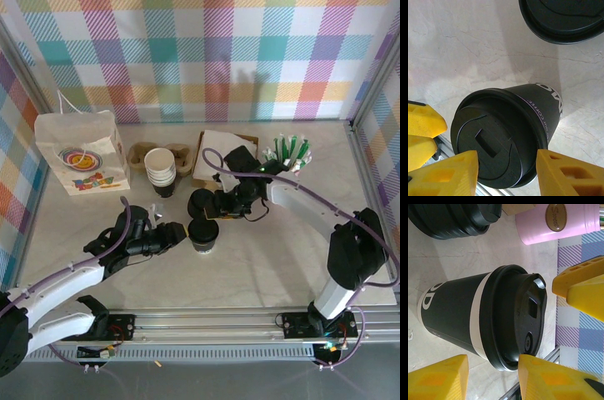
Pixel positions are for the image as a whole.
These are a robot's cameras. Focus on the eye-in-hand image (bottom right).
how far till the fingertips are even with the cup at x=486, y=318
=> 0.8 in
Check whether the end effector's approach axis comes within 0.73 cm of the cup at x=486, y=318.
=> no
